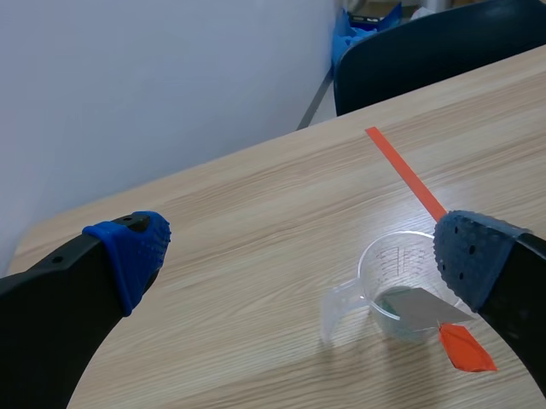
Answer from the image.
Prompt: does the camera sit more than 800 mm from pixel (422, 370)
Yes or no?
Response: No

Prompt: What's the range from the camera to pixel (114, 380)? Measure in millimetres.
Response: 396

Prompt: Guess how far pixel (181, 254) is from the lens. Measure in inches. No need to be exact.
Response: 20

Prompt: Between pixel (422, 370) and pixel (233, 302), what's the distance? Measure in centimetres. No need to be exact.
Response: 23

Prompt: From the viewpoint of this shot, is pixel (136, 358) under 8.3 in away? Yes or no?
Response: No

